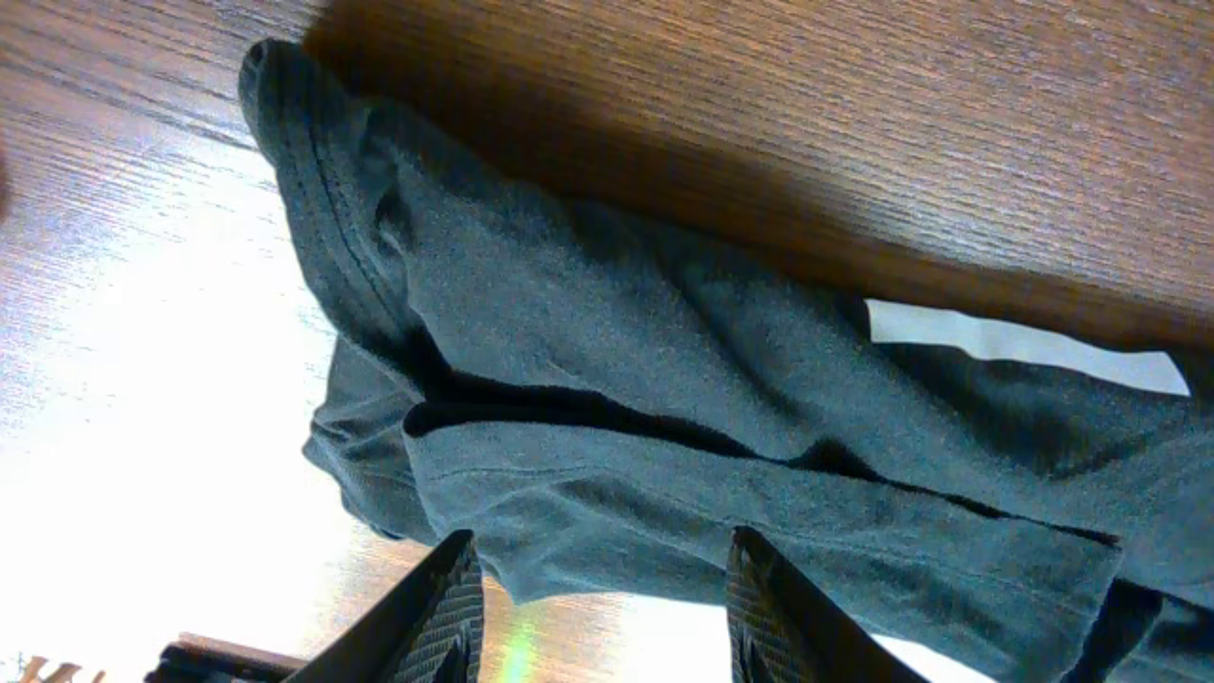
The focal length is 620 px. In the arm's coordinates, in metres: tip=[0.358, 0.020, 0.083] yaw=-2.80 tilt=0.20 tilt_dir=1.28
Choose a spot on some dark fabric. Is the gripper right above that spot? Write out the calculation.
Dark fabric: at (609, 399)
Where the gripper would land: (637, 330)
Gap right in the picture ≈ -0.007 m
Gap up in the picture ≈ -0.026 m
Picture right, in the arm's axes = (cos(yaw), sin(yaw)) = (cos(-2.80), sin(-2.80)) = (-0.942, -0.335)
Picture up, in the arm's axes = (-sin(yaw), cos(yaw)) = (0.335, -0.942)
Move = gap right × picture right + gap up × picture up = -0.007 × (-0.942, -0.335) + (-0.026) × (0.335, -0.942) = (-0.002, 0.027) m
New position = tip + move = (0.358, 0.020) + (-0.002, 0.027) = (0.356, 0.047) m
Distance to move = √((-0.002)² + 0.027²) = 0.027 m
Lined up (within 0.02 m)? 0.027 ≥ 0.02, so no
